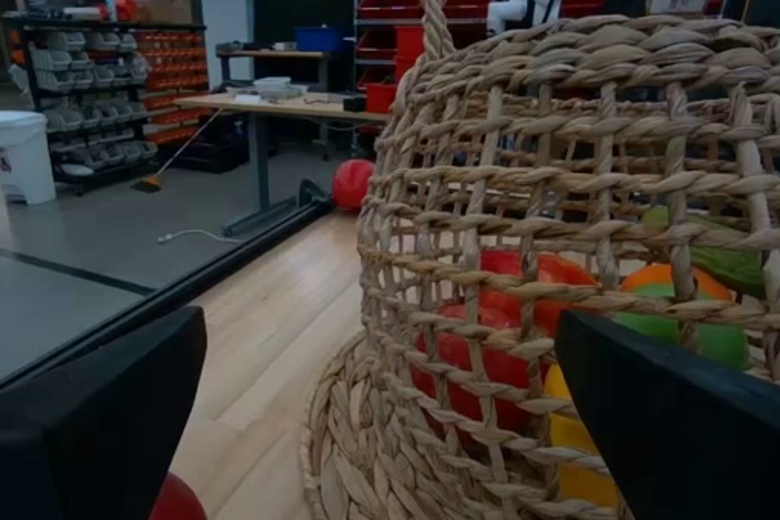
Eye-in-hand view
[request] Tell me the distance from the viewpoint to the basket at (412, 413).
[reply] 25.4cm
[request] wrist view, how much up or down to line the jaws with the basket at (412, 413)?
[reply] 11.2cm down
[request] How far left or right of the fingertips is the basket at (412, 413)?
[reply] 2.3cm to the right
